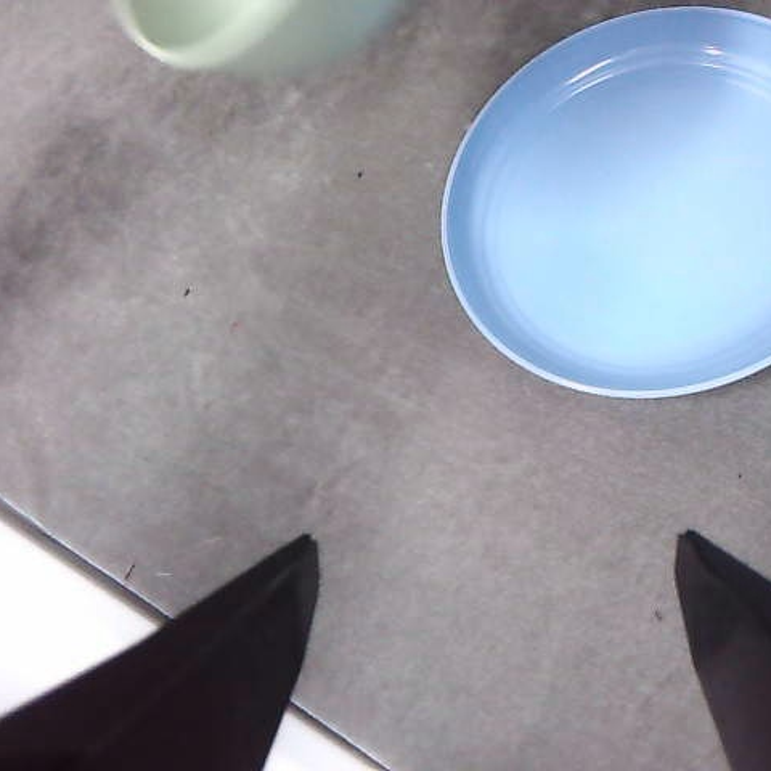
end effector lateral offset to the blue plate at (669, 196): right: 85 mm
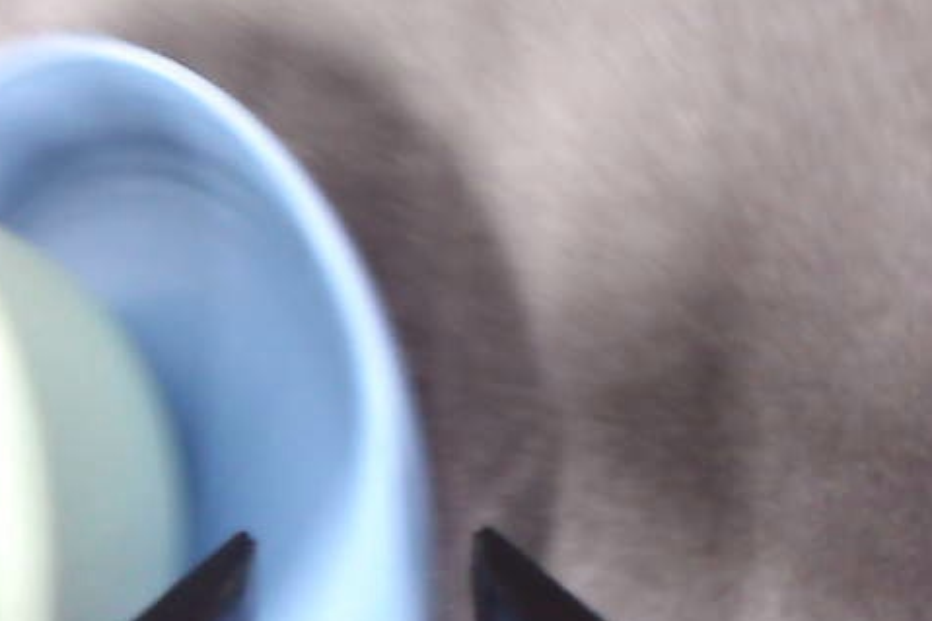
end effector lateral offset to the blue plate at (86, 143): left: 62 mm
